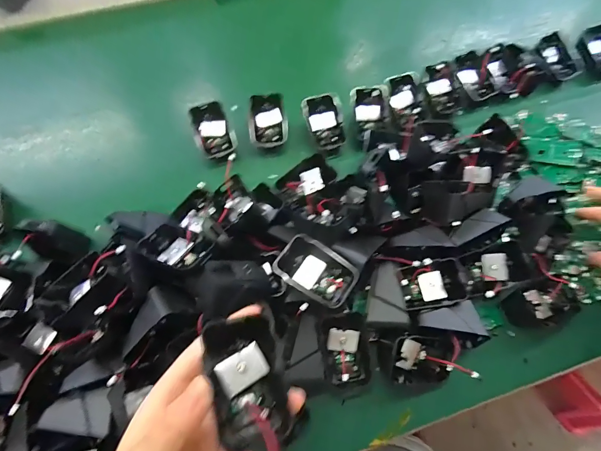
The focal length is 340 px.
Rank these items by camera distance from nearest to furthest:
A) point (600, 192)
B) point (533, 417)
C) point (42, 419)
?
point (42, 419) < point (600, 192) < point (533, 417)

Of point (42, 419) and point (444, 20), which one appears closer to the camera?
point (42, 419)

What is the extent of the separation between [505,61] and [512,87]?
38mm

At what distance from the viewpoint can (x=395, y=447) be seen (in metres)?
0.393

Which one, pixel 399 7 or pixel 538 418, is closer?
pixel 399 7

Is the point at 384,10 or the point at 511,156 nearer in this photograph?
the point at 511,156

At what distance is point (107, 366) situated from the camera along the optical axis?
297mm

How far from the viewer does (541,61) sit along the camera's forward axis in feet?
1.515

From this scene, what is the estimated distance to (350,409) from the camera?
32.1cm

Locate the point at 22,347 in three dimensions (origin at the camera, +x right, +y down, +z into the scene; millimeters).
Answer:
(-249, 109, 301)

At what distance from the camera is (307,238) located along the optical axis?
1.032ft

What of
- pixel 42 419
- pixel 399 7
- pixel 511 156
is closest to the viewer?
pixel 42 419

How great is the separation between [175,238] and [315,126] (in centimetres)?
23.0

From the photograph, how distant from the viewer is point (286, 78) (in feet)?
2.321

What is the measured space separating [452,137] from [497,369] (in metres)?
0.253

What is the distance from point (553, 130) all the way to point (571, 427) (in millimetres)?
973

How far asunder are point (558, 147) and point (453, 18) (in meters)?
0.394

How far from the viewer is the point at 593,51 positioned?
0.497 m

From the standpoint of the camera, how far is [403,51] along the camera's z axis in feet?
2.267

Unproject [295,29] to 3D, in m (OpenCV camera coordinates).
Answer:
(-0.010, -0.385, 0.657)

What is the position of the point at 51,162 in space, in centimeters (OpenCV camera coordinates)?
(-34.8, -8.8, 46.8)

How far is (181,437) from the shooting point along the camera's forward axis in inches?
6.90

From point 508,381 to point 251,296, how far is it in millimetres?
278
